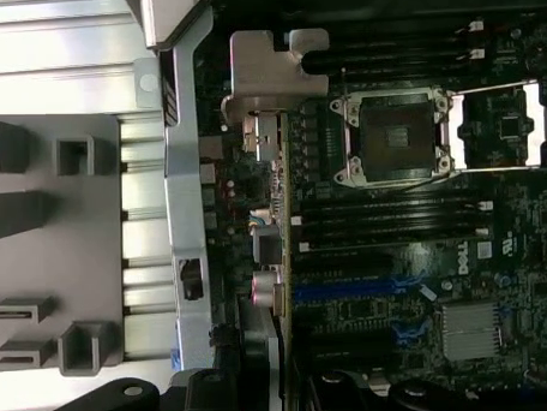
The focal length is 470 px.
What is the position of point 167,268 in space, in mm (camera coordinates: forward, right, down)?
(388, -89, 52)

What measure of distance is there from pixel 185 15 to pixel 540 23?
0.306m

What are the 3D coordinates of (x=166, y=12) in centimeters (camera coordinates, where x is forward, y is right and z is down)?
(21.5, -5.0, -8.9)

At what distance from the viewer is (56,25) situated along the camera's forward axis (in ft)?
1.198

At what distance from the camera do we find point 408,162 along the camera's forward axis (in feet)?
1.242

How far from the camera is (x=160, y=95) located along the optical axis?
22.9 cm

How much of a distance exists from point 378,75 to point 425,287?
0.566 feet

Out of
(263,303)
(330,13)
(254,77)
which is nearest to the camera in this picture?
(254,77)

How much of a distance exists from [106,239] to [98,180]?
0.048m

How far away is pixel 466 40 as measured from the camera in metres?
0.370

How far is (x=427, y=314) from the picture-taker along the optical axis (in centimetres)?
39.1

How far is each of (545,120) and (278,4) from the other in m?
0.197

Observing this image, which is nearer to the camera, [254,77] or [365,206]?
[254,77]

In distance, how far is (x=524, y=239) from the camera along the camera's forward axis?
39.6cm

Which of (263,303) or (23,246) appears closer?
(263,303)

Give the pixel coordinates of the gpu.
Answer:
(276, 272)

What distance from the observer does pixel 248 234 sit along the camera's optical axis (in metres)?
0.372

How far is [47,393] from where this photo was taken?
0.385 m
